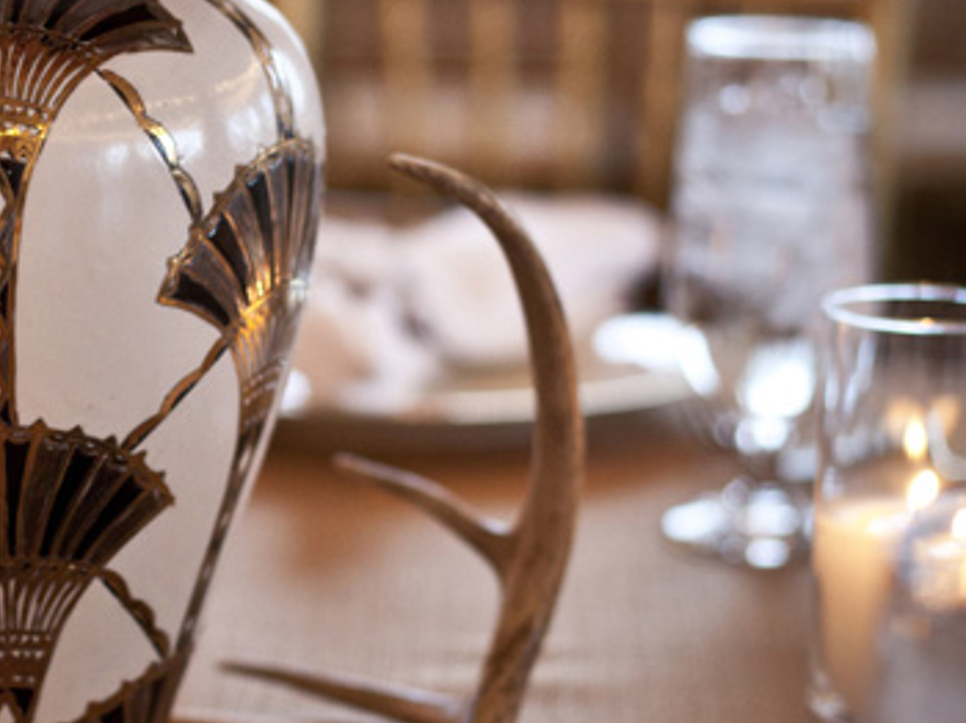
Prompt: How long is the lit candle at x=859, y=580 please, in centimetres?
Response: 6.6 centimetres

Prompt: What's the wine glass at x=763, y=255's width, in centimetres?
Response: 7.3 centimetres

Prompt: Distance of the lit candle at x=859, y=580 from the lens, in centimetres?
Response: 107.9 centimetres

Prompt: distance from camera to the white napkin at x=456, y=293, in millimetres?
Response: 1411 millimetres

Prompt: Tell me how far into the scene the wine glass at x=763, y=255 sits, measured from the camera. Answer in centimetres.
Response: 130.1 centimetres

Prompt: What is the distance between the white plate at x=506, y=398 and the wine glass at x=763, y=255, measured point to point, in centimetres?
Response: 11.0 centimetres

